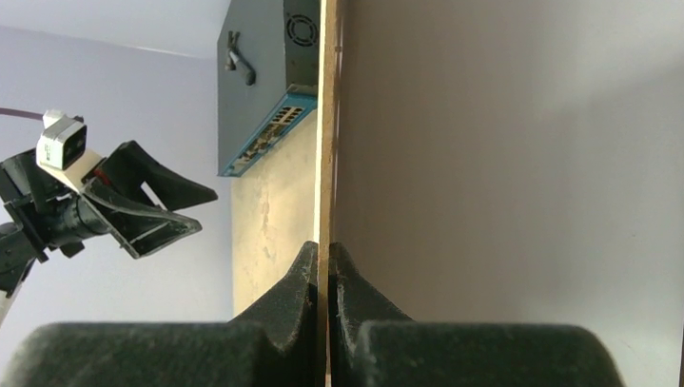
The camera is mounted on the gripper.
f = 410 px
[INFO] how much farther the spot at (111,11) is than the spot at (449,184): 51.8 cm
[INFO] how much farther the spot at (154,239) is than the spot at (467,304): 19.8 cm
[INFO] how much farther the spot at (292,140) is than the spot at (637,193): 38.3 cm
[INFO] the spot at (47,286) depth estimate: 79.0 cm
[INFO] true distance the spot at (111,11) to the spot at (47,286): 55.5 cm
